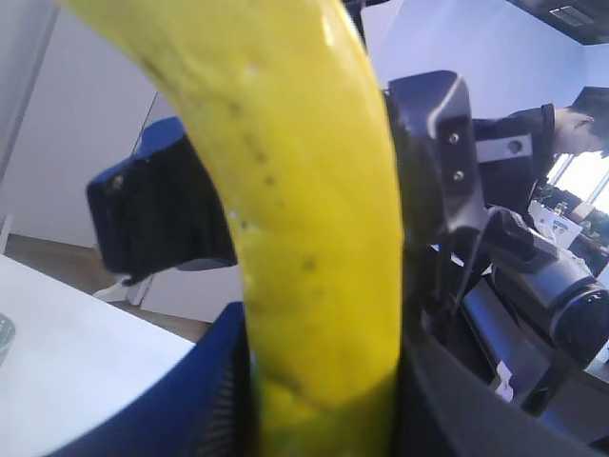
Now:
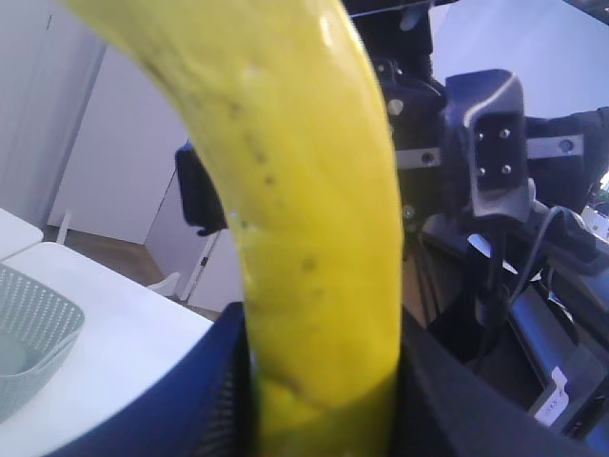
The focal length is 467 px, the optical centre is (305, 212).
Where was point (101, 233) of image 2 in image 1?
[45, 238]
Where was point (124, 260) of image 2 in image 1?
[70, 265]
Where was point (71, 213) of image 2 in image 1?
[13, 216]
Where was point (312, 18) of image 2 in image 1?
moved
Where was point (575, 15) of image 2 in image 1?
[518, 16]
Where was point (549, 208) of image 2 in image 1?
[487, 209]
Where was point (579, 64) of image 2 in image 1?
[523, 63]
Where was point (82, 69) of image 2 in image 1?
[20, 65]
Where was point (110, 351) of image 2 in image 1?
[50, 365]
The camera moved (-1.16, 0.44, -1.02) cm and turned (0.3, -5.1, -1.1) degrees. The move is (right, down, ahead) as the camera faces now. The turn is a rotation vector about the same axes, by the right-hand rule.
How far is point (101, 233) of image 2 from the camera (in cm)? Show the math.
Match in image 1: (45, 238)
Lens distortion: small
With the camera's turn undone = (45, 238) rotated by (-0.3, 5.1, 1.1) degrees = (97, 235)
Shift in x = 97 - 101 = -4 px, too small to triangulate
Depth by eye ≈ 203.4 cm
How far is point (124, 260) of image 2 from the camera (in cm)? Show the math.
Match in image 1: (70, 265)
Lens distortion: small
With the camera's turn undone = (70, 265) rotated by (-0.3, 5.1, 1.1) degrees = (119, 261)
Shift in x = 119 - 124 = -5 px, too small to triangulate
Depth by eye ≈ 197.4 cm
